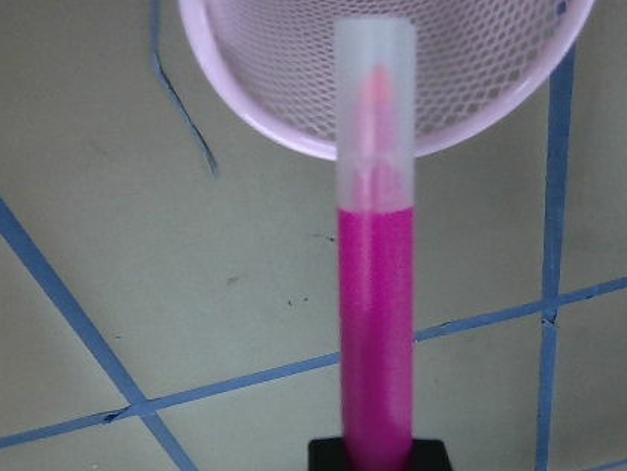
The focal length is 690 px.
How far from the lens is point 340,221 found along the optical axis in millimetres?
137

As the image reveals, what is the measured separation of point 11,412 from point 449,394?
259 mm

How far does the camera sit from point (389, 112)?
0.128m

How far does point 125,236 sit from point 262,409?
161 millimetres

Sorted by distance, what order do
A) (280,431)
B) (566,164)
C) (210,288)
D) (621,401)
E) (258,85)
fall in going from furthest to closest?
(621,401) > (280,431) > (210,288) > (566,164) > (258,85)

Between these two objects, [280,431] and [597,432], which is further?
[597,432]

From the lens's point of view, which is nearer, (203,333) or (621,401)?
(203,333)

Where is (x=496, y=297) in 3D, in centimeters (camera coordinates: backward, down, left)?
(-37.9, 3.4, -10.1)

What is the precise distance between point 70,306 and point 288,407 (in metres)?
0.152

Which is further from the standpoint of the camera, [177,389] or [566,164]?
[177,389]

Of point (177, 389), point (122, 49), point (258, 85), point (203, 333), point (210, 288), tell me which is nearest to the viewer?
point (258, 85)

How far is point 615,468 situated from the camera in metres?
0.561

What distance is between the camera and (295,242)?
32.6cm

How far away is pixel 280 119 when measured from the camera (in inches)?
6.42

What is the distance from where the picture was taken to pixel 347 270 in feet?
0.451

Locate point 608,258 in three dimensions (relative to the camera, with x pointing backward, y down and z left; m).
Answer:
(-0.371, 0.012, -0.159)

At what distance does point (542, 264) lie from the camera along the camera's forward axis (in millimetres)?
366

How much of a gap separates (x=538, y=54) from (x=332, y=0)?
0.276 feet

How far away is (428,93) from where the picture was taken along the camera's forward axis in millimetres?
182

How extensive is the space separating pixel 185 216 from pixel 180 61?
7.6 cm

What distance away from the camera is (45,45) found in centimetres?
24.2

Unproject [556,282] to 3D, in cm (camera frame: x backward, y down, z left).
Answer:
(-37.8, 2.6, -13.3)

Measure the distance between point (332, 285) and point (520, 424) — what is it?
21.7 cm
